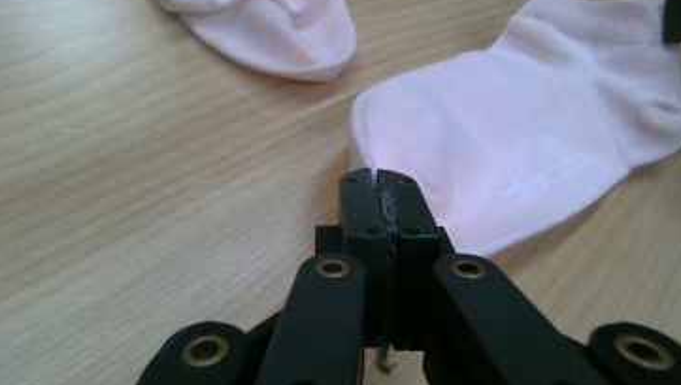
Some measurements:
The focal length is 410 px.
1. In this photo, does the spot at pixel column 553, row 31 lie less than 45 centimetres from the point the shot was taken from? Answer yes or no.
yes
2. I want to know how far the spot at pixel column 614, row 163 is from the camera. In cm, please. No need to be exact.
Around 17 centimetres.
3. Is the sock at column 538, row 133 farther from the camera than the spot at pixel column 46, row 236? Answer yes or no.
yes
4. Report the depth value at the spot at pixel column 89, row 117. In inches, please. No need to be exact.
Estimated at 5 inches.
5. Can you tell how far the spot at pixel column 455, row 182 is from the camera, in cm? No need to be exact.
Estimated at 14 centimetres.
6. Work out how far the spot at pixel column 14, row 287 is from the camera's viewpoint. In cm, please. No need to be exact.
10 centimetres from the camera.
